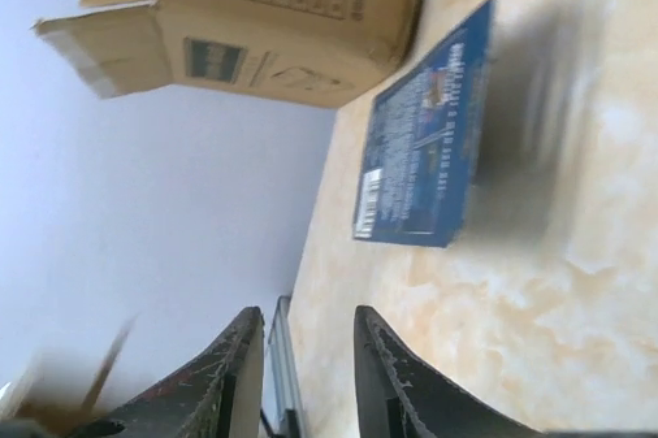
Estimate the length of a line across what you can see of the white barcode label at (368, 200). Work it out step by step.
True size ~ 4.5 cm
Edge pixels: (362, 236), (373, 171)
Apparent size = sqrt((373 - 362)**2 + (236 - 171)**2) = 66 px
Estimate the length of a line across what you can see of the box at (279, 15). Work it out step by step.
True size ~ 22.5 cm
Edge pixels: (83, 15), (416, 15)
Apparent size = 416 - 83 = 333 px
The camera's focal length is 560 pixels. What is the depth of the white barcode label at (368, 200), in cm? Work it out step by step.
Depth = focal length * true size / apparent size = 560 * 4.5 / 66 = 38.2 cm
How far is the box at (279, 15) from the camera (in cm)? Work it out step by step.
Depth = focal length * true size / apparent size = 560 * 22.5 / 333 = 37.8 cm
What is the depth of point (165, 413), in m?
0.080
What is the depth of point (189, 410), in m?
0.080
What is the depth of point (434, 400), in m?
0.090
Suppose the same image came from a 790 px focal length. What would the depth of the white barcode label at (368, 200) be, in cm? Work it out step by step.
Depth = focal length * true size / apparent size = 790 * 4.5 / 66 = 53.9 cm
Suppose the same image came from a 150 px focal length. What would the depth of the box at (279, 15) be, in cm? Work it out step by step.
Depth = focal length * true size / apparent size = 150 * 22.5 / 333 = 10.1 cm
